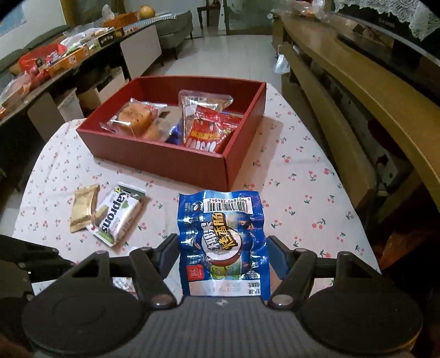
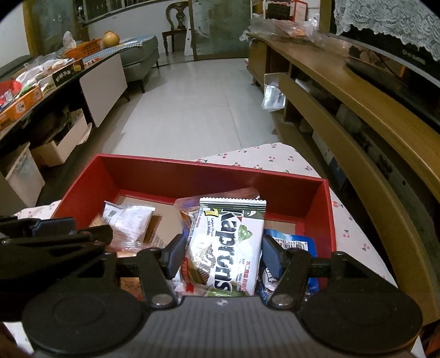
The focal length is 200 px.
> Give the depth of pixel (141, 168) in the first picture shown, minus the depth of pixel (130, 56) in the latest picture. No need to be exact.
-79 centimetres
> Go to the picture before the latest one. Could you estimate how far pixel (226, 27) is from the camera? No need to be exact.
approximately 196 centimetres
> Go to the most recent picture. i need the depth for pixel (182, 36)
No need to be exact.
approximately 239 centimetres
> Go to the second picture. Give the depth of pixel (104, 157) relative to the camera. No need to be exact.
approximately 24 centimetres
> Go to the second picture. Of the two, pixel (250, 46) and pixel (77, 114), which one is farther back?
pixel (250, 46)
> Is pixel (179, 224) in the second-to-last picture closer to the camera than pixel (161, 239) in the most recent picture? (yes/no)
yes
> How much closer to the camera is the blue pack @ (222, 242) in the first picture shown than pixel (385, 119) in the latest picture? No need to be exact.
6 centimetres
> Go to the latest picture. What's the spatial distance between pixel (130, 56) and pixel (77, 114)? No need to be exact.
approximately 72 centimetres
